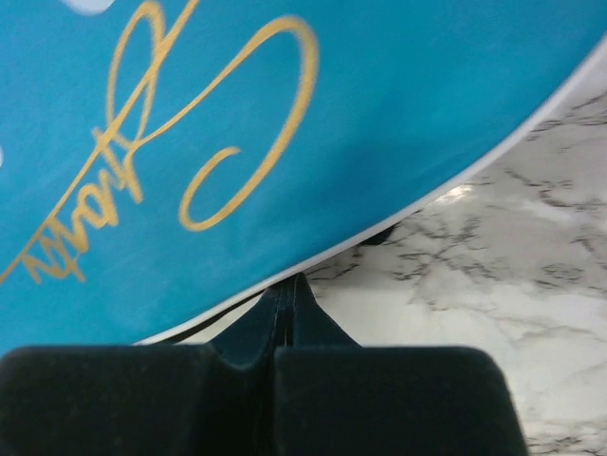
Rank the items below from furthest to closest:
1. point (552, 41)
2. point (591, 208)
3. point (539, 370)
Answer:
point (539, 370) > point (591, 208) > point (552, 41)

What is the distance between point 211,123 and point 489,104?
8.6 cm

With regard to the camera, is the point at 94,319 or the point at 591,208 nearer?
the point at 591,208

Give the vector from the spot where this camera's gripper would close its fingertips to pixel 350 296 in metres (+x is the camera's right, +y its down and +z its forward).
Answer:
(0.024, 0.008, 0.006)

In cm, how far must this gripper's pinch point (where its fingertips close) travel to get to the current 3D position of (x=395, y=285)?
4.2

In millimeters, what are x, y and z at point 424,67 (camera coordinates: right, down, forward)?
(34, -46, 106)

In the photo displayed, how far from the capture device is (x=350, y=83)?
0.360ft

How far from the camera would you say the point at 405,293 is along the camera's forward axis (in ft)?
0.49

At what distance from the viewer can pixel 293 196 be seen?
12.5 centimetres

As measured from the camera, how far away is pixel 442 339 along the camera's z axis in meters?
0.16

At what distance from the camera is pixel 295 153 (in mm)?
120

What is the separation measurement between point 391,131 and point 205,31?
0.210ft

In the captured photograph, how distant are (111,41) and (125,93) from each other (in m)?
0.02

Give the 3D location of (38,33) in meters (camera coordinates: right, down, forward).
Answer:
(-0.088, -0.065, 0.121)

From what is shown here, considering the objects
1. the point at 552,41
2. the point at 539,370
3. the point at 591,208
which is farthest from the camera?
the point at 539,370

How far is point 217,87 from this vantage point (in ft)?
0.39

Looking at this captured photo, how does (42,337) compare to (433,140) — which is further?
(42,337)

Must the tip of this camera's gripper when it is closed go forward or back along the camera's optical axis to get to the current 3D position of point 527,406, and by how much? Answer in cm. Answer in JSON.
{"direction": "forward", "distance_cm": 1.9}

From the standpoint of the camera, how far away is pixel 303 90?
0.11m

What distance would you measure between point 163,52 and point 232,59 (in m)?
0.02

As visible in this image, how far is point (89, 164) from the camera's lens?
0.14m

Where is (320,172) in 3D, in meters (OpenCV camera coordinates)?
(0.005, -0.019, 0.121)

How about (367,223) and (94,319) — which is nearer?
(367,223)

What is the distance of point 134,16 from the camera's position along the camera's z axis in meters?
0.11

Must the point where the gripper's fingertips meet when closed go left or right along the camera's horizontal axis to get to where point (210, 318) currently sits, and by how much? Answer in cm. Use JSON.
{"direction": "left", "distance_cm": 3.6}

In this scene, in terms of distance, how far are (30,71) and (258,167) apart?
3.39 inches

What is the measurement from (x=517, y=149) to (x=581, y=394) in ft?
0.39
